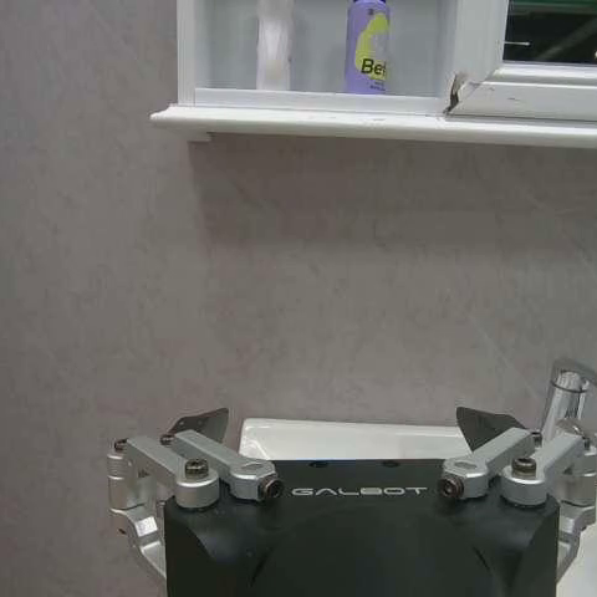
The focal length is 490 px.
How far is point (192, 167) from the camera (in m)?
0.603
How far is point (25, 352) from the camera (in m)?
0.662
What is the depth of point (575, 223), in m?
0.606
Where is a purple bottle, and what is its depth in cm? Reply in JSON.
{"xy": [368, 49], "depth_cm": 49.2}
